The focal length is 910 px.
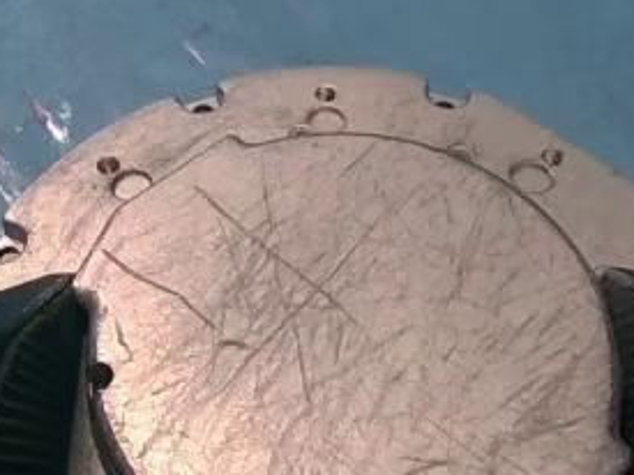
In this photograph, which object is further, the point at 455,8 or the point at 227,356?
the point at 455,8

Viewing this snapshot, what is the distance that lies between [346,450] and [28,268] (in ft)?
0.142

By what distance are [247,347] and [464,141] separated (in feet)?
0.132

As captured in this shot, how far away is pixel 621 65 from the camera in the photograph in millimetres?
200

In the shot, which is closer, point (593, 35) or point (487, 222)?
point (487, 222)

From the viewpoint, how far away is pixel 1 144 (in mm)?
189

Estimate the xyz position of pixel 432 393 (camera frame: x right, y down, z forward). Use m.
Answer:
(0.011, 0.015, 0.092)

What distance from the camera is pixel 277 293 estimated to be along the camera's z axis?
0.098m

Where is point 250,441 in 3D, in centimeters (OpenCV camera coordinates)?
(-0.7, 2.0, 8.9)

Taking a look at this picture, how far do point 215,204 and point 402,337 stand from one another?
0.088 ft

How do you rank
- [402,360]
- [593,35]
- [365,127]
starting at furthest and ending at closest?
[593,35] → [365,127] → [402,360]

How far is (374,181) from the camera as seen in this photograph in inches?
4.19

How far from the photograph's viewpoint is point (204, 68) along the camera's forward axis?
201mm

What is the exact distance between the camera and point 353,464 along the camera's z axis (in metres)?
0.088

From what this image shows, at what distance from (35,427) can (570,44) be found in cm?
15.8

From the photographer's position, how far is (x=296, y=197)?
105mm

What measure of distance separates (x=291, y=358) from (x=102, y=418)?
0.066 feet

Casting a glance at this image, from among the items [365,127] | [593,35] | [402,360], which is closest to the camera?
[402,360]

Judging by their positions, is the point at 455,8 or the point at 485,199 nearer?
the point at 485,199

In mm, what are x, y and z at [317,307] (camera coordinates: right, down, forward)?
(0, 7, 97)

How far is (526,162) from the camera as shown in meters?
0.115

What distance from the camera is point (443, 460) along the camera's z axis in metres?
0.088
